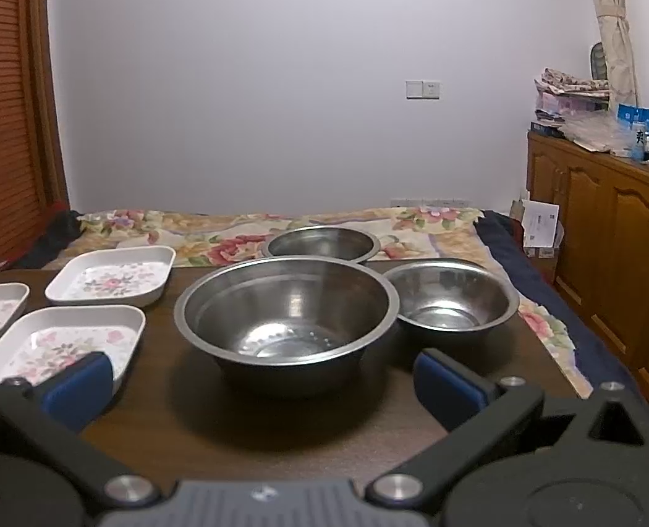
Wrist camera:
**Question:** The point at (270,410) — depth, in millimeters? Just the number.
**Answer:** 311

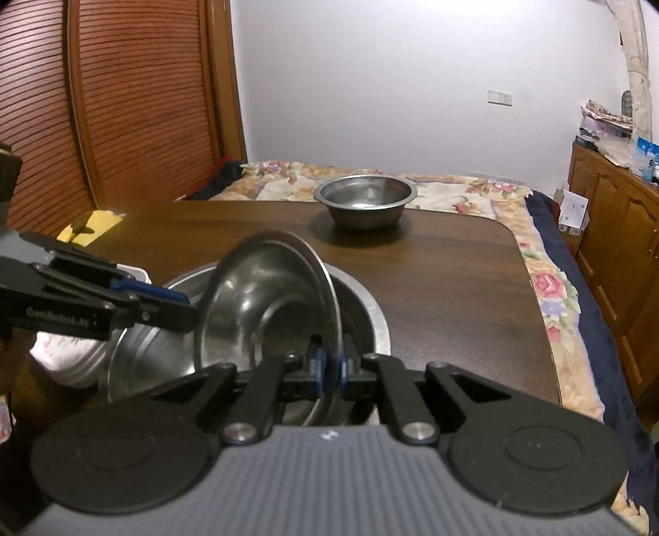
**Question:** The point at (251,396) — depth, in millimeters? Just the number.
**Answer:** 75

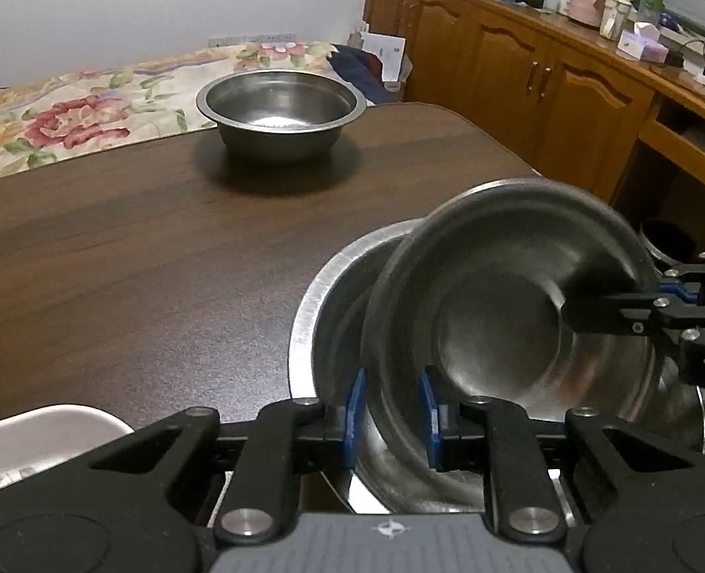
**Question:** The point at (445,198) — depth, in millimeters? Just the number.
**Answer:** 356

